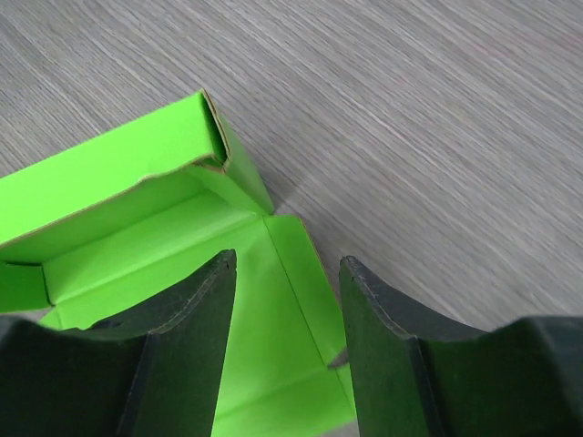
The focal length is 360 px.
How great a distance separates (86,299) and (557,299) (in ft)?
0.749

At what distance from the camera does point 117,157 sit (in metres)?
0.104

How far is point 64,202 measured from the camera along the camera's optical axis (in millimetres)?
102

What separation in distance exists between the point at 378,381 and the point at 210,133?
0.260 feet

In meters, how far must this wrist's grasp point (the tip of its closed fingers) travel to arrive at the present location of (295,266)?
0.026

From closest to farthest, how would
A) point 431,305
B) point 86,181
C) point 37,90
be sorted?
1. point 86,181
2. point 431,305
3. point 37,90

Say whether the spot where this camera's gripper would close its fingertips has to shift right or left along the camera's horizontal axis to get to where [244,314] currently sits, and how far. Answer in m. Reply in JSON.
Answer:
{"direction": "left", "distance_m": 0.021}

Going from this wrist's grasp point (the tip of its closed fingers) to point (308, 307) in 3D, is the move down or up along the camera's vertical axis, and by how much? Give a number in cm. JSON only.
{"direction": "down", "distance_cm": 2.5}

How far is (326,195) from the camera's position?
0.181 metres

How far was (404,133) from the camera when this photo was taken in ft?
0.604

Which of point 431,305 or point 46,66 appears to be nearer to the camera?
point 431,305

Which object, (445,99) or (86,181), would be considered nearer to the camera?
(86,181)

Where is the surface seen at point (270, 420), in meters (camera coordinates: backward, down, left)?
(-0.164, 0.093, 0.011)

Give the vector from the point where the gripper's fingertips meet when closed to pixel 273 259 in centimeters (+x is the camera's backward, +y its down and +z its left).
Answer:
(-2.8, 0.3, 0.7)

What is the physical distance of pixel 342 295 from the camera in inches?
5.36

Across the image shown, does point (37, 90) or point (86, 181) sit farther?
point (37, 90)

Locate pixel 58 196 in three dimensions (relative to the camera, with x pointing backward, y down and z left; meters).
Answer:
(-0.103, -0.006, 0.068)

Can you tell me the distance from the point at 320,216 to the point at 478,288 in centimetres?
8.2

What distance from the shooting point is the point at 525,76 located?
0.185m

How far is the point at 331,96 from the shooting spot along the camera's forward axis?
0.626 ft

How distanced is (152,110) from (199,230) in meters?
0.075

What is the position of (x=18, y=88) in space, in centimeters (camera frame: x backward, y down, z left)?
(-20.7, -7.6, 16.1)

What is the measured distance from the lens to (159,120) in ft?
0.348

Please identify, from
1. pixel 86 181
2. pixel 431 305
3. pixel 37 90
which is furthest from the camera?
pixel 37 90

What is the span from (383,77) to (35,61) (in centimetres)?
20.3

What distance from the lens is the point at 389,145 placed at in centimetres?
18.3
